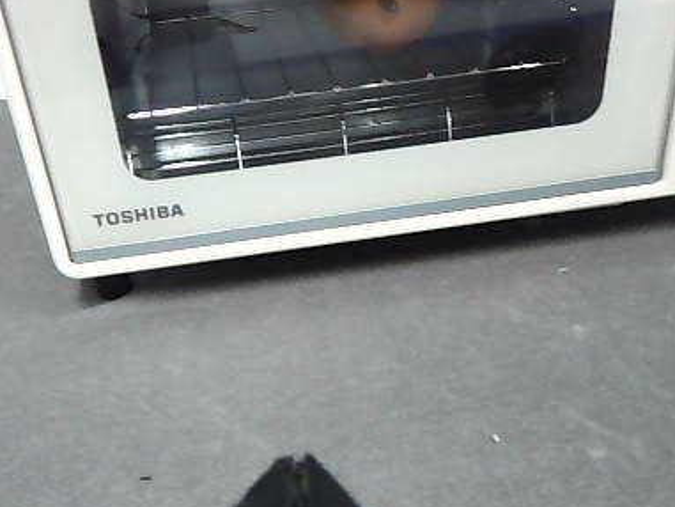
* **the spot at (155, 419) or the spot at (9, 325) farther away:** The spot at (9, 325).
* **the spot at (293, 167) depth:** 37.4 cm.
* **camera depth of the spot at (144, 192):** 36.8 cm.
